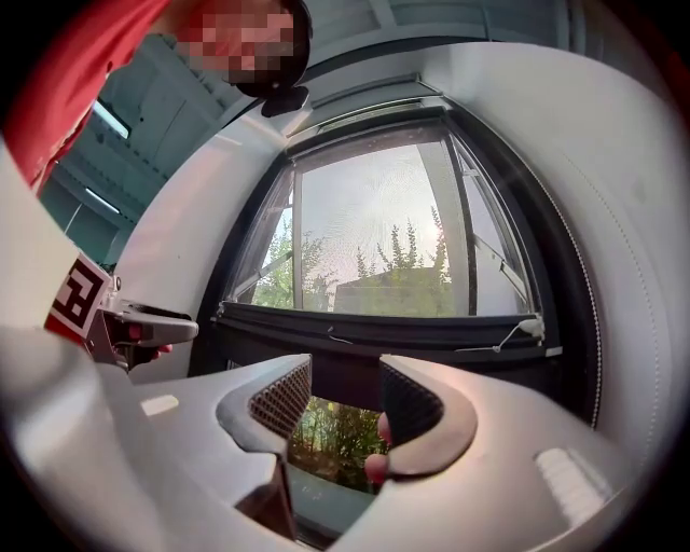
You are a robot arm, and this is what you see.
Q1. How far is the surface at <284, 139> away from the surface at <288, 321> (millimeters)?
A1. around 865 mm

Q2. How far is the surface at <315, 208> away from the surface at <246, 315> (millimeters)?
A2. around 550 mm

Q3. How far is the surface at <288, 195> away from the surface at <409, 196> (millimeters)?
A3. around 514 mm

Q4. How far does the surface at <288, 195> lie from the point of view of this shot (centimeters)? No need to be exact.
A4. around 68 cm

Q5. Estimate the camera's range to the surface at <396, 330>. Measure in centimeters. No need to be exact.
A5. around 21 cm

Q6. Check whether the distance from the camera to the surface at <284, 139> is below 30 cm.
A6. nope

